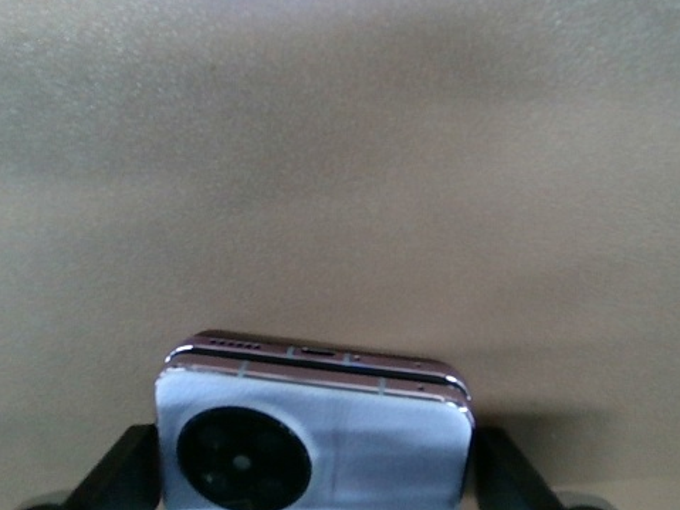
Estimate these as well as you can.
Question: Need depth of the phone at (x=318, y=449) from the camera.
A. 12.9 centimetres
B. 28.0 centimetres
Answer: A

Question: The phone at (x=318, y=449) to pixel (x=623, y=78), how far?
A. 6.5 centimetres
B. 10.3 centimetres
C. 4.1 centimetres
Answer: B

Question: is pixel (x=623, y=78) nearer to camera compared to pixel (x=87, y=326)
A. Yes
B. No
Answer: A

Question: How far off is pixel (x=399, y=10) from whoever took this picture?
A. 20.8 centimetres
B. 5.3 centimetres
C. 2.7 centimetres
D. 10.5 centimetres
Answer: D

Question: Compute the depth of pixel (x=181, y=287) in camera coordinates.
A. 6.9 centimetres
B. 13.6 centimetres
C. 3.5 centimetres
Answer: B

Question: Quick one: pixel (x=506, y=56) or pixel (x=186, y=306), which is farther out from the camera?
A. pixel (x=506, y=56)
B. pixel (x=186, y=306)
Answer: B

Question: please estimate depth for pixel (x=29, y=107)
A. 3.6 centimetres
B. 6.7 centimetres
C. 12.3 centimetres
Answer: C

